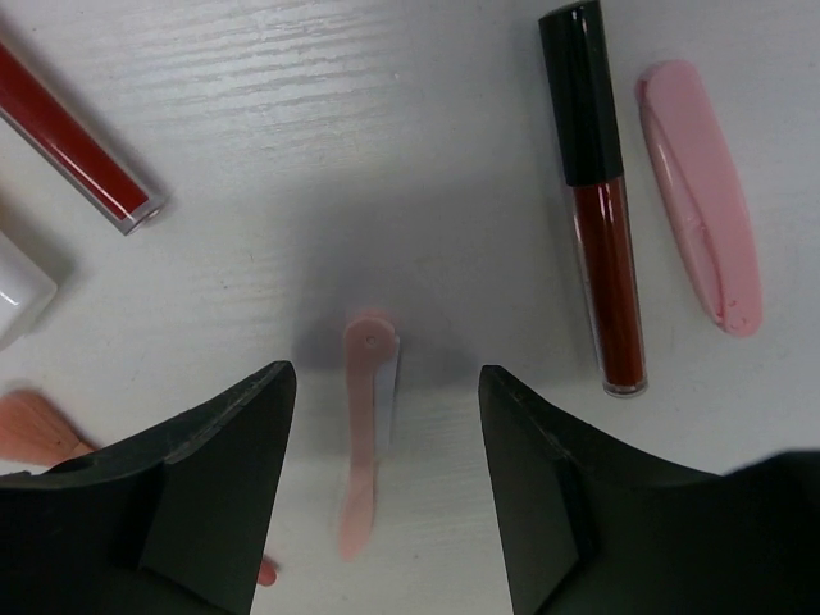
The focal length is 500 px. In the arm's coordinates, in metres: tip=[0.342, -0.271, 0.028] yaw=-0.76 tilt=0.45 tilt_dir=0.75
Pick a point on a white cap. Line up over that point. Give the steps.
White cap: at (27, 288)
Going straight down, the gripper lands at: (386, 363)
Error right in the picture ≈ -0.094 m
Error up in the picture ≈ 0.029 m
Picture right, in the arm's axes = (cos(yaw), sin(yaw)) = (cos(-0.76), sin(-0.76)) = (0.725, -0.689)
Picture up, in the arm's axes = (-sin(yaw), cos(yaw)) = (0.689, 0.725)
Move = error right · picture right + error up · picture up = -0.094 · (0.725, -0.689) + 0.029 · (0.689, 0.725) = (-0.048, 0.086) m
New position = tip + move = (0.342, -0.271) + (-0.048, 0.086) = (0.294, -0.185) m
Length of the move = √((-0.048)² + 0.086²) = 0.098 m
Lined up to begin with (within 0.02 m)? 0.098 ≥ 0.02, so no
